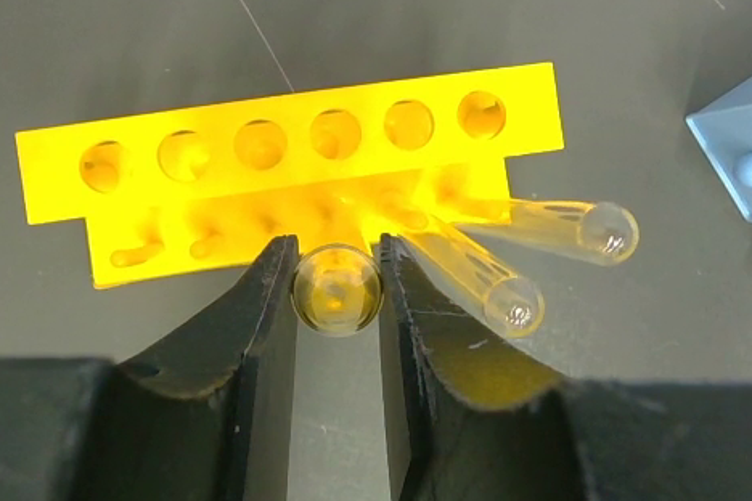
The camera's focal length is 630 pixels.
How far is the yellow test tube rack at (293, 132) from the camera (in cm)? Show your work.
Physical span ≈ 22.7 cm
Opposite edges: (27, 214), (563, 140)
Span in pixels = sqrt((563 - 27)^2 + (214 - 140)^2) = 541 px
Distance = focal length * physical span / span in pixels = 630 * 22.7 / 541 = 26.4 cm
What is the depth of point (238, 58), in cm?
35.3
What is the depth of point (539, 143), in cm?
27.2
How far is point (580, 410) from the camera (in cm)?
3.5
